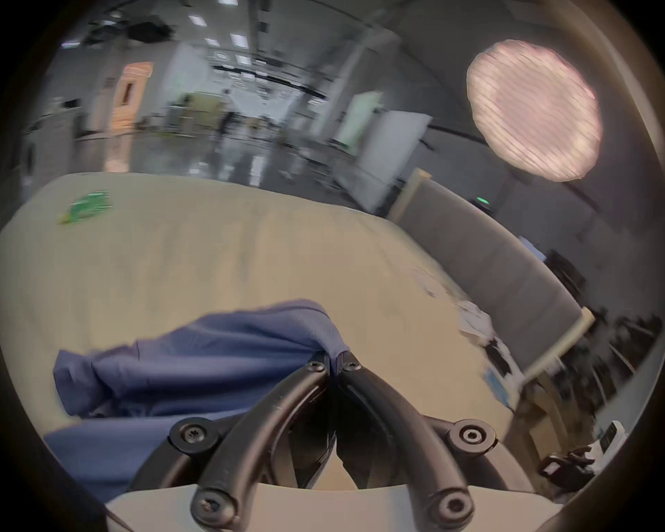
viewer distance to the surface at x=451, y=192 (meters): 0.87
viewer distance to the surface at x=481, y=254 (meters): 0.71
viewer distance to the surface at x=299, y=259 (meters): 0.49
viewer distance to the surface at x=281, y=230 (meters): 0.56
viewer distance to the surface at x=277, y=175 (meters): 2.98
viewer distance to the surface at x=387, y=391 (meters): 0.07
